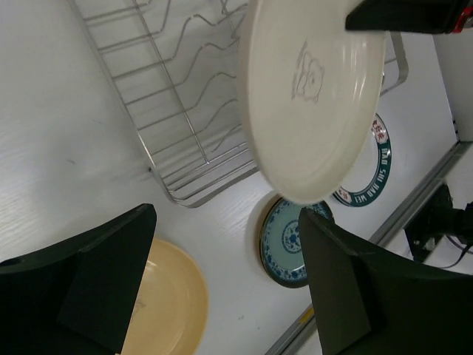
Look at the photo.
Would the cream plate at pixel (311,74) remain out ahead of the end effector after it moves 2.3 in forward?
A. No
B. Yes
B.
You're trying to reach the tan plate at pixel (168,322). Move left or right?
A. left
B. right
A.
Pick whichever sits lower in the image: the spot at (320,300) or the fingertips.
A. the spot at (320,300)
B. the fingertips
A.
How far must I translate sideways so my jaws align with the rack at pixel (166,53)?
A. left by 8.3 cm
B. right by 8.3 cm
A.
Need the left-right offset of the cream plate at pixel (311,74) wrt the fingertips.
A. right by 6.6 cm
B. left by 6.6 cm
A.
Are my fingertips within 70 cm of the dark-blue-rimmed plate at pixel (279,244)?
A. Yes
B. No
A.
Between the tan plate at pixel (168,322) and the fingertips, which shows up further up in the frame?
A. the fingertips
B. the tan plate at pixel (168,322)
A.
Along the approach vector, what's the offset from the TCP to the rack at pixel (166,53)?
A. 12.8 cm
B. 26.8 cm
B.
